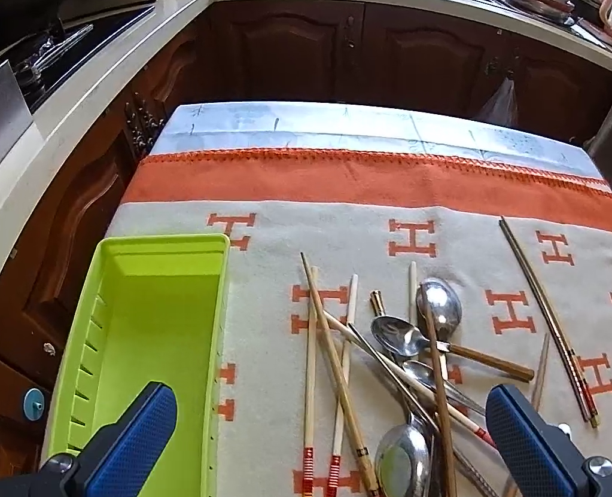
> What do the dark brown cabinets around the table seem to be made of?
They seem to be made of wood.
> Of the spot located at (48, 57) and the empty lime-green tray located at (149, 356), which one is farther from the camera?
The spot located at (48, 57)
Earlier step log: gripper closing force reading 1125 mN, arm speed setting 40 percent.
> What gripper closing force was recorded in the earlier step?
1125 mN
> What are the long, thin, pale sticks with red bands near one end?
Chopsticks
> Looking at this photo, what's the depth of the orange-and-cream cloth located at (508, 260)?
Approx. 0.328 m
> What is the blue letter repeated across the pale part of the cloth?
The repeated letter H is orange, not blue.
